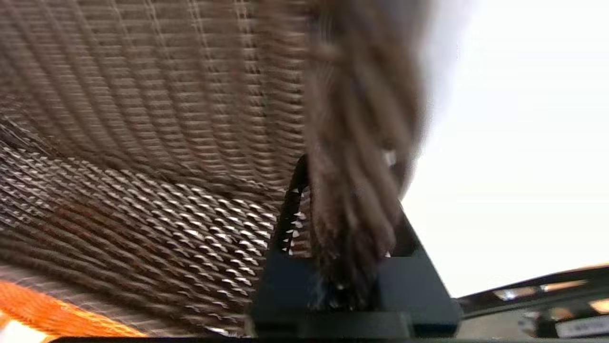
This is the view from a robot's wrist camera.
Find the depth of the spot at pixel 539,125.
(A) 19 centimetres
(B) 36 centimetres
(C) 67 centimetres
A
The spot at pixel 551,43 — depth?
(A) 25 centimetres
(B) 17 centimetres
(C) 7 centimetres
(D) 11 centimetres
B
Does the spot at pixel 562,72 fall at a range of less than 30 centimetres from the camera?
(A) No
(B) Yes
B
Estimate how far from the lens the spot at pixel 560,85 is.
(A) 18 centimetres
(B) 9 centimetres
A
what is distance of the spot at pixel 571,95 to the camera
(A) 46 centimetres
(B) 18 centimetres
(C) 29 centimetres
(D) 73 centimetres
B
